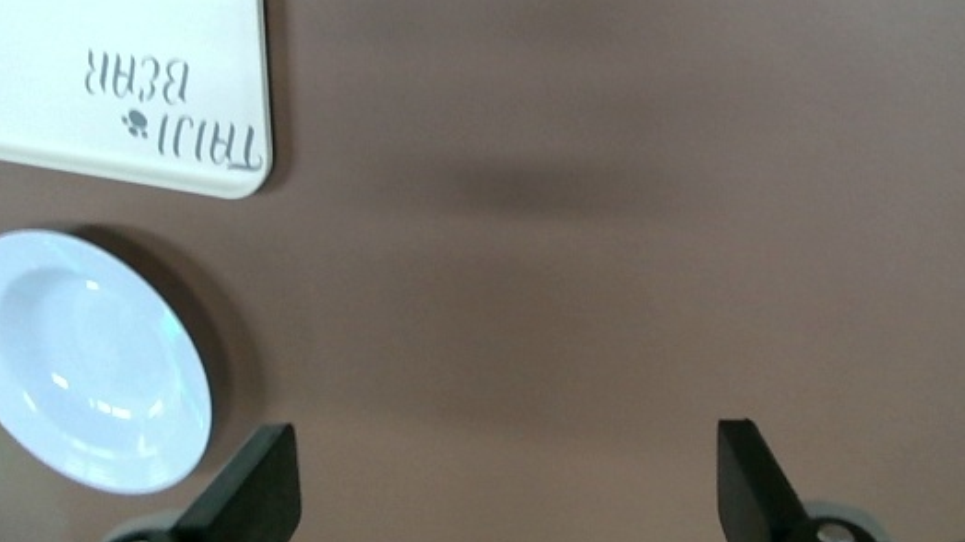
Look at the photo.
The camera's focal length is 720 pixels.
Is the tray near (116, 35) less than 80cm from the gripper's fingertips?
Answer: yes
